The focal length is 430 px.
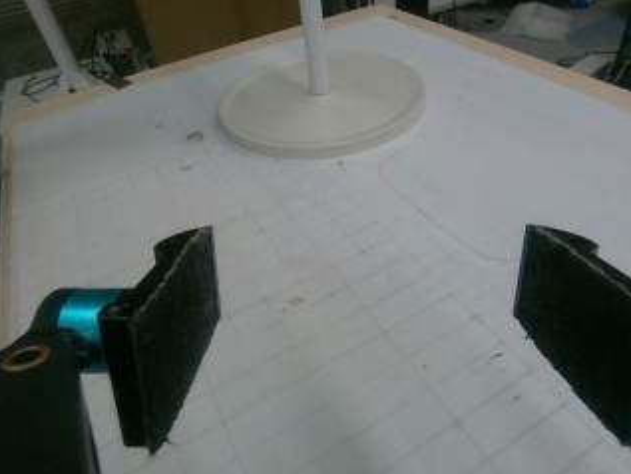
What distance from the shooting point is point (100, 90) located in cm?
54.6

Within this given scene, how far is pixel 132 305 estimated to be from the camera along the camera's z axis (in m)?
0.070

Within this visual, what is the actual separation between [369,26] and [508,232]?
0.438 meters

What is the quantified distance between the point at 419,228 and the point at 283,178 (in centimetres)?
12.2

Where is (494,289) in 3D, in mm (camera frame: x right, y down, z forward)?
(104, 31, 250)

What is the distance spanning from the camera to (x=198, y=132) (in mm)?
432

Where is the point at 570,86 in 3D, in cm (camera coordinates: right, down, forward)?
(25.1, -14.8, 41.8)

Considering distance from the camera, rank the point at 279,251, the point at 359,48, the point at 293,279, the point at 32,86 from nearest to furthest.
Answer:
the point at 293,279 < the point at 279,251 < the point at 359,48 < the point at 32,86

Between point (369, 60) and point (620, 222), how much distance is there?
1.014 ft

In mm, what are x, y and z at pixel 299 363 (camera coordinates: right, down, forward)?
(-8, 67, 230)

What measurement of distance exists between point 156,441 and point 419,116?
376mm

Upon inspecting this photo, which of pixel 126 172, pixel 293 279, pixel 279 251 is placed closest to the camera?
pixel 293 279

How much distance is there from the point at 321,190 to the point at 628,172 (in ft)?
0.746

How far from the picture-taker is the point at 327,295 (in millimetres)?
261

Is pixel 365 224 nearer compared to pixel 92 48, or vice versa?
pixel 365 224

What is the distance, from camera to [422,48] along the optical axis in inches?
20.58

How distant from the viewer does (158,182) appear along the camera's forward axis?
374 mm

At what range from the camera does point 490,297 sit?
245mm

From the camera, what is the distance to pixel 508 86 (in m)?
0.428

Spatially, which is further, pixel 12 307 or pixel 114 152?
pixel 114 152

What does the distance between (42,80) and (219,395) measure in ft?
8.202

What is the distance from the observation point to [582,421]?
19.1 centimetres

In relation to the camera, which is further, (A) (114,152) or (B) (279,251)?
(A) (114,152)
